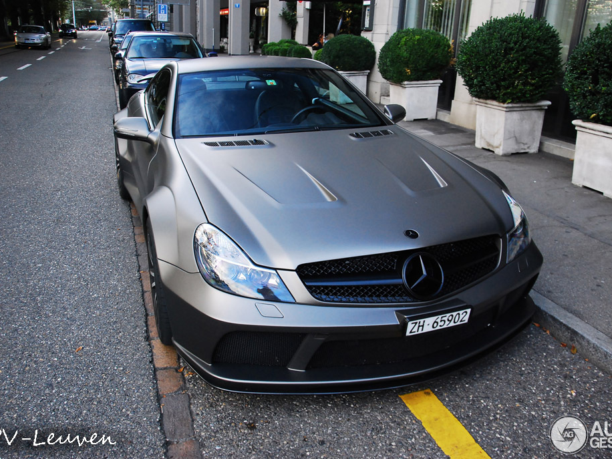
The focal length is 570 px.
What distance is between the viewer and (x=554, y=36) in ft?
23.2

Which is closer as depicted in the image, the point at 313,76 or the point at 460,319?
the point at 460,319

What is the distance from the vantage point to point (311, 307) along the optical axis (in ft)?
8.21

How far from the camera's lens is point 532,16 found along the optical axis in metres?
8.58

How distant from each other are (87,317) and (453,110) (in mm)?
8154

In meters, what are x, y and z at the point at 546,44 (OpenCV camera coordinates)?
(2.93, -2.26, 7.00)

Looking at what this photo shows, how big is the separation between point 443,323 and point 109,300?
227 cm

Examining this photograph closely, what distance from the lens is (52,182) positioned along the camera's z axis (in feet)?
21.2

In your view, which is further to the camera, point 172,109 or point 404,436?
point 172,109

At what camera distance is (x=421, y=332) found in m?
2.60

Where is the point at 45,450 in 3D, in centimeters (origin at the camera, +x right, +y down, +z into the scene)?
(-113, 96, 250)

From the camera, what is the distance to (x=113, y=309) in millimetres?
3711

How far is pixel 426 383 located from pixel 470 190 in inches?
45.2

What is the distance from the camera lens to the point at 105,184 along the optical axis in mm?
6453

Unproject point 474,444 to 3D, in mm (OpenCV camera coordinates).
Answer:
(763, 973, 2596)

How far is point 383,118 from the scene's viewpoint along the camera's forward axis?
4.41 m

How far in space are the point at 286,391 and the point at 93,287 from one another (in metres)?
2.03

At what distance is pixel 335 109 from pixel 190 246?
206cm

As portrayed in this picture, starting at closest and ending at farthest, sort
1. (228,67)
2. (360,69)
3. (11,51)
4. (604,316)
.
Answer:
(604,316)
(228,67)
(360,69)
(11,51)

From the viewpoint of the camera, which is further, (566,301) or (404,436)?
(566,301)

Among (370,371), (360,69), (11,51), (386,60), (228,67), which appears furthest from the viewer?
(11,51)

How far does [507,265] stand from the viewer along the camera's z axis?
2.96 m

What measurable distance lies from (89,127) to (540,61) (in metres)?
7.18
